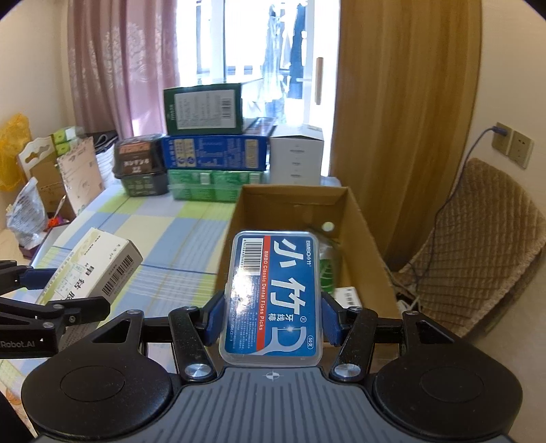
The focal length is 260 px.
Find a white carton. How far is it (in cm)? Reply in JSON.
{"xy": [103, 260], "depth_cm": 17.4}
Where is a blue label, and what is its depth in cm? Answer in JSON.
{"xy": [272, 319], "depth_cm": 11.8}
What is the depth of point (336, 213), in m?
0.521
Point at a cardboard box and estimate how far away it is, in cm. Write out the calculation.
Position in the image: (296, 147)
Opposite edges: (269, 153), (322, 155)
Apparent span = sqrt((322 - 269)^2 + (155 - 153)^2) = 53 px
True span ≈ 12.8 cm
Depth = focal length * true span / apparent span = 260 * 12.8 / 53 = 62.8 cm
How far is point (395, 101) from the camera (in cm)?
63.7
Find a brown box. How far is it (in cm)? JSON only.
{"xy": [264, 207], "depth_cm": 51.5}
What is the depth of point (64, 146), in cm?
113.5
